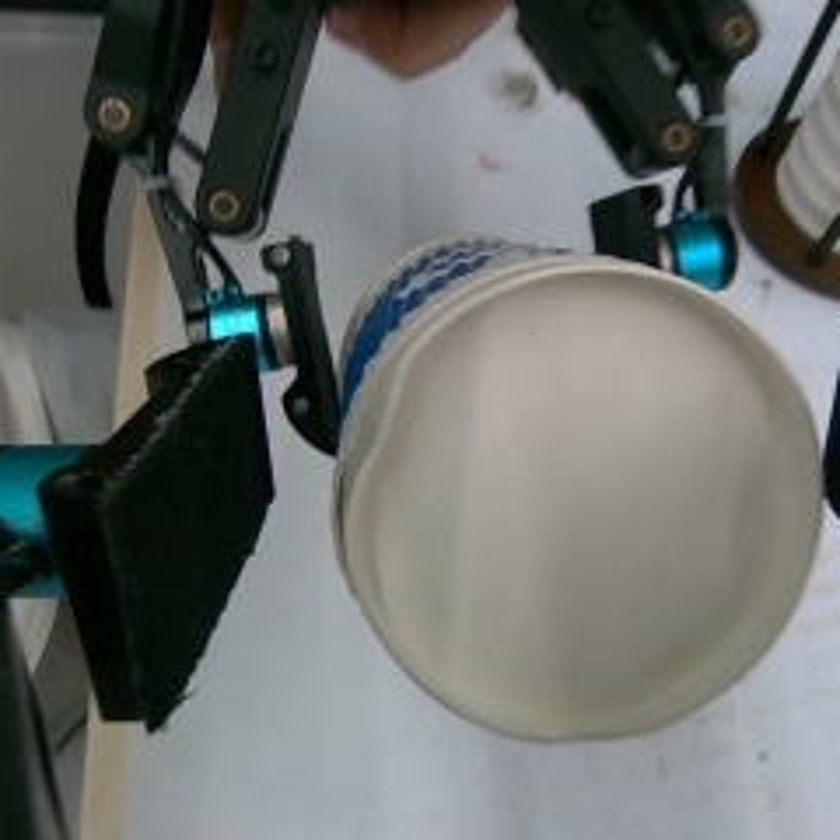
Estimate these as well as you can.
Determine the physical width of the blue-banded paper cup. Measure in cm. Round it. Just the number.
6

